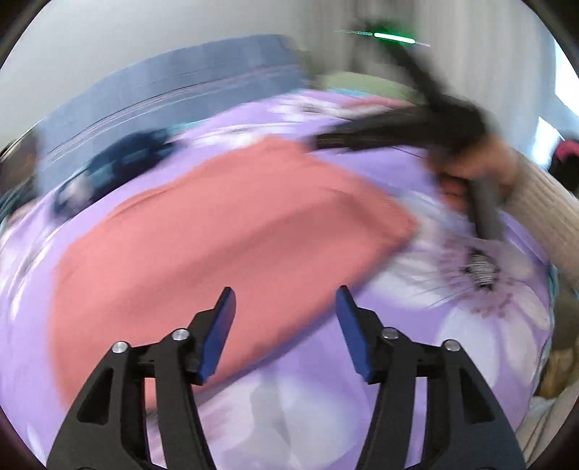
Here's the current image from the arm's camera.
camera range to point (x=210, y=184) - 28.3 centimeters
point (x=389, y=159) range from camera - 30.5 centimeters
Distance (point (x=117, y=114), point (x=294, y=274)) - 103.4 centimeters
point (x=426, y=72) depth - 9.5 centimeters
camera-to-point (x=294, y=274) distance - 18.5 centimeters
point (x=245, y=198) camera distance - 26.0 centimeters
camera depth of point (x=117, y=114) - 64.5 centimeters
